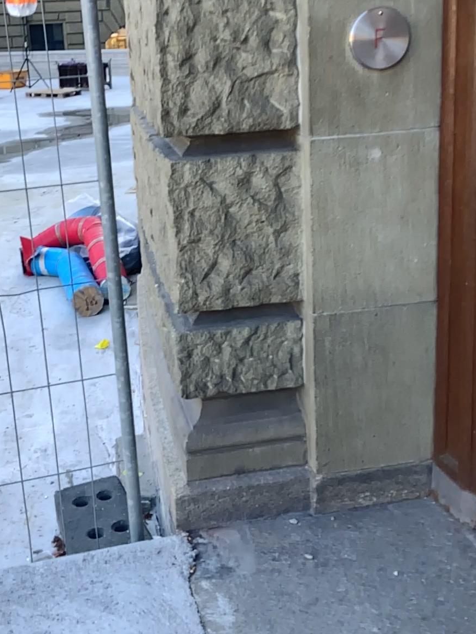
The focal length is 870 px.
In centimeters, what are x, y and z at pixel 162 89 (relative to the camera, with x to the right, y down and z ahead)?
(-20, -62, 231)

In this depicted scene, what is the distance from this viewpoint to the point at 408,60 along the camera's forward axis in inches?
90.6

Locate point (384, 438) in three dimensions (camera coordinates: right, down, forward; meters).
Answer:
(0.44, 0.36, 2.68)

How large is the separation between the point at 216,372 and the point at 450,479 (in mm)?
762

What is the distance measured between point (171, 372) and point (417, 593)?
99 centimetres

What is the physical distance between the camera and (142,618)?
2279 mm

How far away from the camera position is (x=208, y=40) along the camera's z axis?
7.37ft

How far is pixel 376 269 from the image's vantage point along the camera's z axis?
8.18ft

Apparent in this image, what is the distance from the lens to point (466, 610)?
2247 millimetres

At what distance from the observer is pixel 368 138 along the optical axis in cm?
236

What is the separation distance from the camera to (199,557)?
8.24ft

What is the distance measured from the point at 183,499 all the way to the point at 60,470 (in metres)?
1.00

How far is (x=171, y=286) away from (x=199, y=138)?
517 millimetres

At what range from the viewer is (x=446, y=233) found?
8.15 feet

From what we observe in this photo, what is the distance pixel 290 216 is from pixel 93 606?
1167 mm

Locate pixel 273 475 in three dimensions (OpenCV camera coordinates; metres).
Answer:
(0.11, 0.47, 2.69)

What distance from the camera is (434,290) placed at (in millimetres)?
2557
